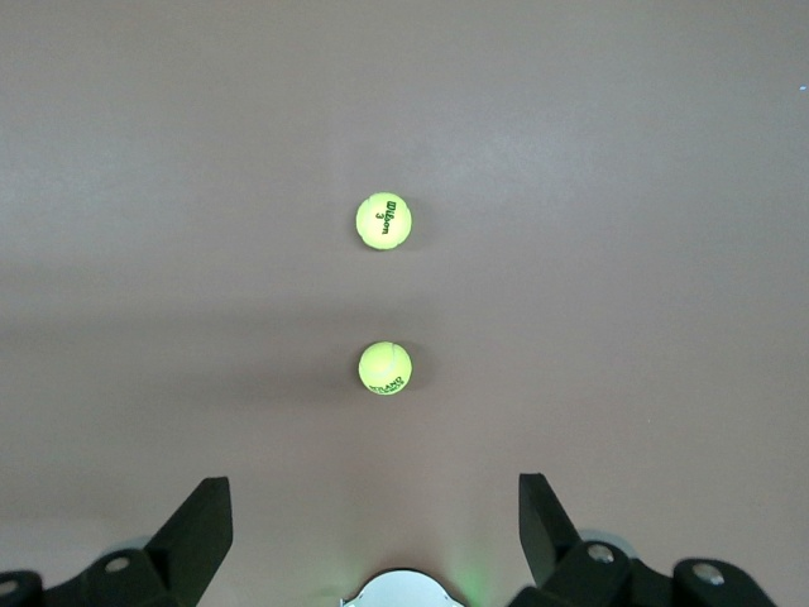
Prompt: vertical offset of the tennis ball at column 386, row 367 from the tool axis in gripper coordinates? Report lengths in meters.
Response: 0.07 meters down

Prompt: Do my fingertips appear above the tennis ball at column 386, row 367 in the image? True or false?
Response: false

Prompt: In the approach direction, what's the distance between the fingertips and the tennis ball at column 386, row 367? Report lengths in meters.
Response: 0.44 meters

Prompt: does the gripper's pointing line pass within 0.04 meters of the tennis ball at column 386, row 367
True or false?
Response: false

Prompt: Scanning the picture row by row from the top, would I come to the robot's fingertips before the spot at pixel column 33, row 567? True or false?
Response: true

